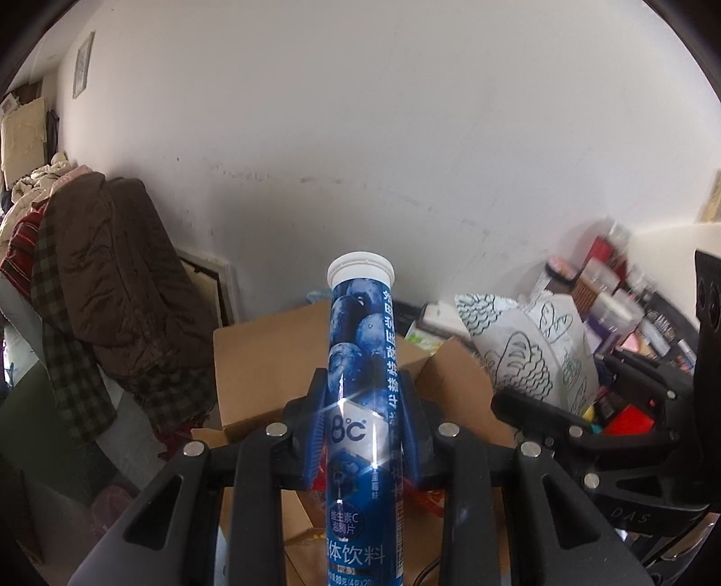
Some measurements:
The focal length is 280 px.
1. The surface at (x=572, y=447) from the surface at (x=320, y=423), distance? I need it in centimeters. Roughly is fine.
~10 centimeters
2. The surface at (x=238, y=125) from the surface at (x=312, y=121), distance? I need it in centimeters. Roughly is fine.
~19 centimeters
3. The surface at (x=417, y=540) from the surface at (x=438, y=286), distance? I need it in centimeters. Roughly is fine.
~42 centimeters
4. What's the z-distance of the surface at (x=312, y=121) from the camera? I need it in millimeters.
~412 millimeters
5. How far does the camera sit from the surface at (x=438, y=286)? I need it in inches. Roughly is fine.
~20 inches
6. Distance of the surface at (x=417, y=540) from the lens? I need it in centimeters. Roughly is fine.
~21 centimeters
